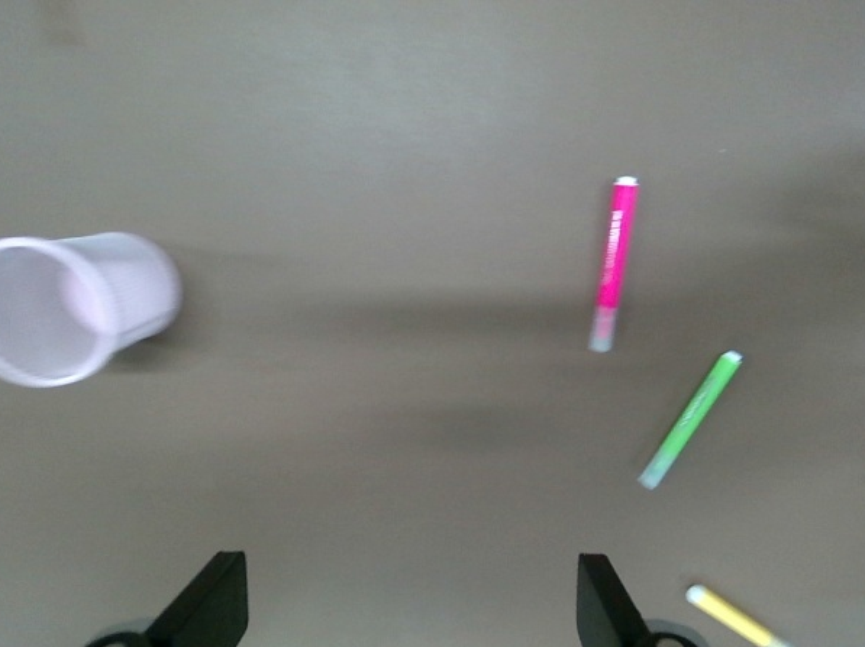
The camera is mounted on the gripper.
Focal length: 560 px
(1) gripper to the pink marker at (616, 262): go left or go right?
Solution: Right.
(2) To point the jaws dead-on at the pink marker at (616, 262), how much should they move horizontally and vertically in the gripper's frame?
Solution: Right by 135 millimeters, up by 108 millimeters.
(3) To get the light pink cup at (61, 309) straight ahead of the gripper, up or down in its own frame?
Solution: Up.
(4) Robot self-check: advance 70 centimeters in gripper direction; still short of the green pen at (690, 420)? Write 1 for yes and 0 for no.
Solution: 0
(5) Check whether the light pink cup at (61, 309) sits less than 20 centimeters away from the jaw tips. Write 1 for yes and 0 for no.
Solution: 0
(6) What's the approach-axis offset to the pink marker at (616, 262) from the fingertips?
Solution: About 267 millimeters.
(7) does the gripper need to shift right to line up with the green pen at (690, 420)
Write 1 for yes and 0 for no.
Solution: 1
